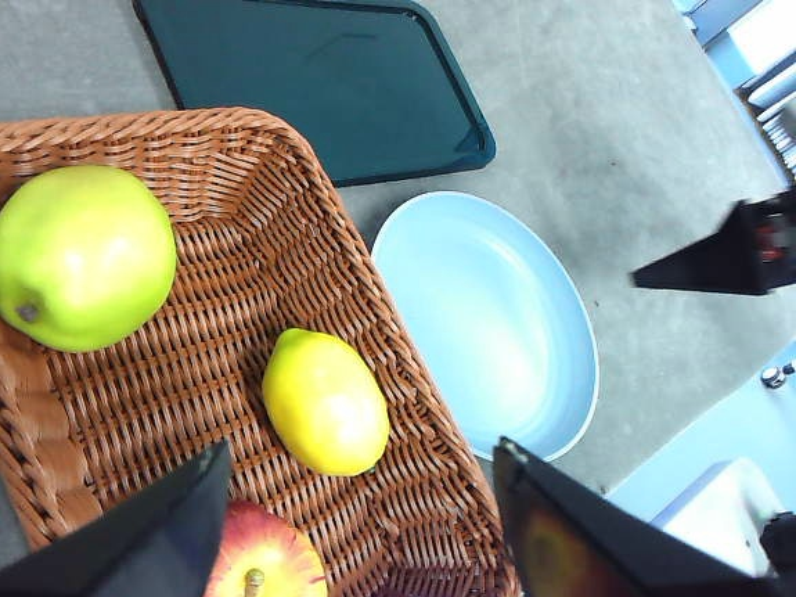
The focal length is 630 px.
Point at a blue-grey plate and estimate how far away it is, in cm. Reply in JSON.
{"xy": [492, 319], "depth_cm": 46.8}
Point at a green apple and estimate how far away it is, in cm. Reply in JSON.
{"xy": [80, 258], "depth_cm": 24.7}
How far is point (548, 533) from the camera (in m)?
0.103
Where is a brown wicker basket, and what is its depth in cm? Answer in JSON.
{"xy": [255, 263], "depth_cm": 37.2}
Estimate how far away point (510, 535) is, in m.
0.121
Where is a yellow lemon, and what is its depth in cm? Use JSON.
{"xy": [326, 401], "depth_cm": 29.5}
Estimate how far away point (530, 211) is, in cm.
54.6
